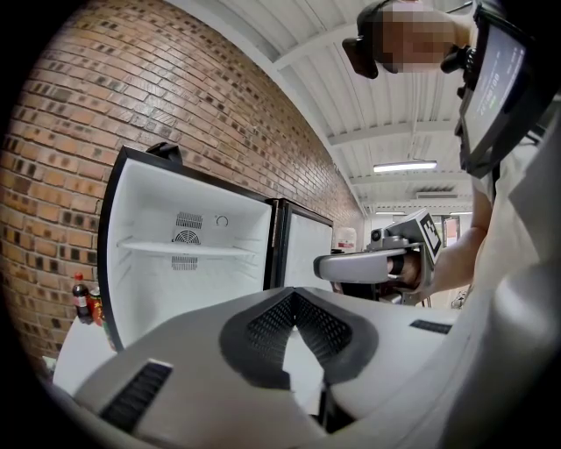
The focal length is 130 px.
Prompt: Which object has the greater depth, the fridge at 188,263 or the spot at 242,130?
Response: spot at 242,130

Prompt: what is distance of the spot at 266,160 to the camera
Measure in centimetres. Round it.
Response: 86

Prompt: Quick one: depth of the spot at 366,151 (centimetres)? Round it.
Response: 216

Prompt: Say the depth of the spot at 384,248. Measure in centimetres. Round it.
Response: 16

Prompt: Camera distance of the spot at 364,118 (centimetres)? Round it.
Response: 150

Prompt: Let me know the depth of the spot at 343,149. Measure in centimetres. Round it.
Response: 223

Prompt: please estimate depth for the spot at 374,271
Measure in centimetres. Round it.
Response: 12

